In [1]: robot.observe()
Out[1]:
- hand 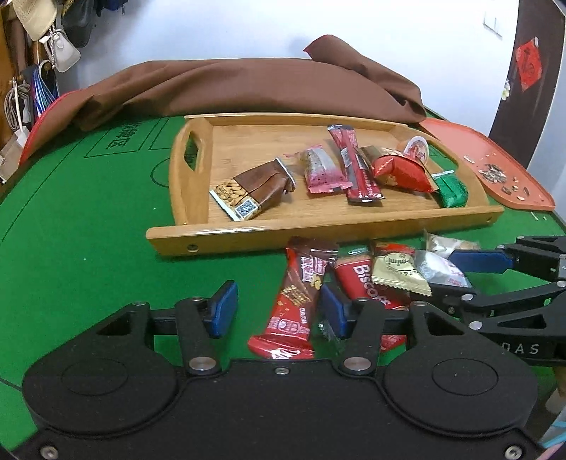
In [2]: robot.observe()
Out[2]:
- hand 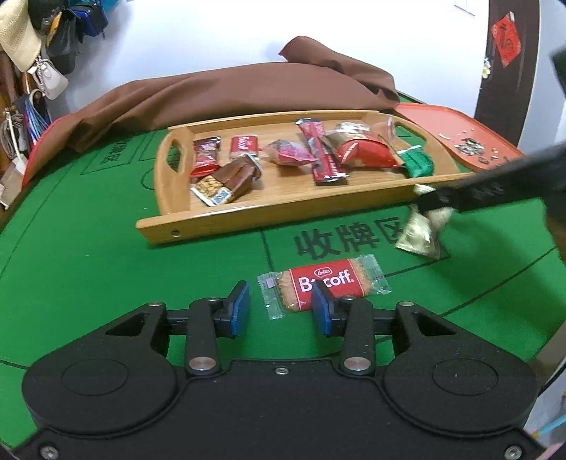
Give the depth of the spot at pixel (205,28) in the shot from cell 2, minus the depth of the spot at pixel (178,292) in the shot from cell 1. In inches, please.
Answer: 22.7 in
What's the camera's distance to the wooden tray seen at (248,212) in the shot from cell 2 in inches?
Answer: about 8.4 in
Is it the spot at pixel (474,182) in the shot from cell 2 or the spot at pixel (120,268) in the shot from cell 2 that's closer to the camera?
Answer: the spot at pixel (474,182) in the shot from cell 2
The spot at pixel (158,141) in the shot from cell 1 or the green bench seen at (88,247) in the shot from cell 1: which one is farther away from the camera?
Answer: the spot at pixel (158,141) in the shot from cell 1
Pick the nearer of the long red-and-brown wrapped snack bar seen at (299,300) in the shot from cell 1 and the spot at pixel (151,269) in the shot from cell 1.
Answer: the long red-and-brown wrapped snack bar seen at (299,300) in the shot from cell 1
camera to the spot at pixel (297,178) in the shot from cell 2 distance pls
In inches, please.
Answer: about 10.9 in
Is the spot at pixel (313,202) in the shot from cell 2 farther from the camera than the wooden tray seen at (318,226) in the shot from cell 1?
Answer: yes
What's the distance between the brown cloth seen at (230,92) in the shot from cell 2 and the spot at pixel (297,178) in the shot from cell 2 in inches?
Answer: about 11.6 in
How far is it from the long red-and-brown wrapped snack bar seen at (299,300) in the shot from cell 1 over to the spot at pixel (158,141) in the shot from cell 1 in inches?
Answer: about 12.4 in
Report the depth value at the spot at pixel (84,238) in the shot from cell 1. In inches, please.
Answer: about 7.5 in
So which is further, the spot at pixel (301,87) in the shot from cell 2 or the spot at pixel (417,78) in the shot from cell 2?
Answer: the spot at pixel (417,78) in the shot from cell 2
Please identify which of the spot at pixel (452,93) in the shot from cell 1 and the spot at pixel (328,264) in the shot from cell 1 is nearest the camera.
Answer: the spot at pixel (328,264) in the shot from cell 1
